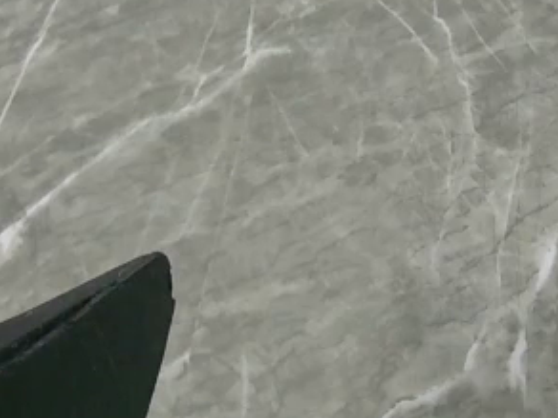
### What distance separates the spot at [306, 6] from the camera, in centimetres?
38.1 centimetres.

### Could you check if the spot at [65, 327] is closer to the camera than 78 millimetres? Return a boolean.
False

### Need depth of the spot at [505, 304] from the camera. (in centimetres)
26.1 centimetres.

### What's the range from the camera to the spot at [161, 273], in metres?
0.156 metres.

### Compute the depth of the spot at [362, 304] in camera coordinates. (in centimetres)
27.7 centimetres.

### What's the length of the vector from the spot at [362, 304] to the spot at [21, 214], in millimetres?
158 millimetres.

